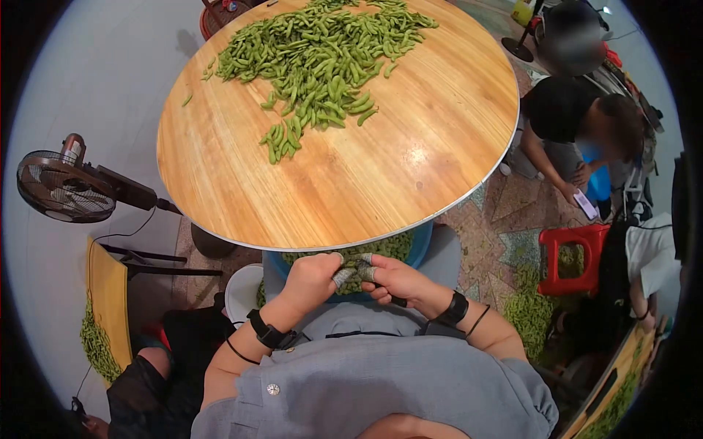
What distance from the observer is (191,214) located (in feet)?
1.363

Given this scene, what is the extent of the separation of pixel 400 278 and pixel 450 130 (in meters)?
0.292

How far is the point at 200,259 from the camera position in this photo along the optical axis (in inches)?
47.51

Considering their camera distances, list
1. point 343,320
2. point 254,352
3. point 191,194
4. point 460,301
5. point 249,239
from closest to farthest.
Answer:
1. point 254,352
2. point 460,301
3. point 343,320
4. point 249,239
5. point 191,194

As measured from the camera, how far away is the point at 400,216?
0.362 m

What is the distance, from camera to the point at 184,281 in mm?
1181

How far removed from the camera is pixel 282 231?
1.236ft

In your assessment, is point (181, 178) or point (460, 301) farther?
point (181, 178)

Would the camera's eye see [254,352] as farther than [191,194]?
No

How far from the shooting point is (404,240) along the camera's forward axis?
0.548m

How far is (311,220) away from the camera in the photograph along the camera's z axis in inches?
14.76

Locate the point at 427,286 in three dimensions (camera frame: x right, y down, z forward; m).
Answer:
(0.119, 0.114, 0.310)

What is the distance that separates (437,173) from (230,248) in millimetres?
1169

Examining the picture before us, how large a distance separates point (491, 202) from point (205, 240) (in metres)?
1.693

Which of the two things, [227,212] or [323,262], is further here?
[227,212]

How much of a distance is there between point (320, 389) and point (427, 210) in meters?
0.306

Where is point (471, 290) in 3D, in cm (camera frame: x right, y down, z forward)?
(64.2, 41.6, 98.8)

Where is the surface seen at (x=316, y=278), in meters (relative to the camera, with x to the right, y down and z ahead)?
(-0.045, 0.097, 0.308)

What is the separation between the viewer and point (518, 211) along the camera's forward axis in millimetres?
1038

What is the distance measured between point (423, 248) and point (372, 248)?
0.117m

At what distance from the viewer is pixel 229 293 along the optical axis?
0.776 meters

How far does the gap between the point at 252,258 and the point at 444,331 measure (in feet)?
3.644

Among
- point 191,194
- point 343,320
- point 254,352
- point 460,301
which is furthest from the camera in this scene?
point 191,194
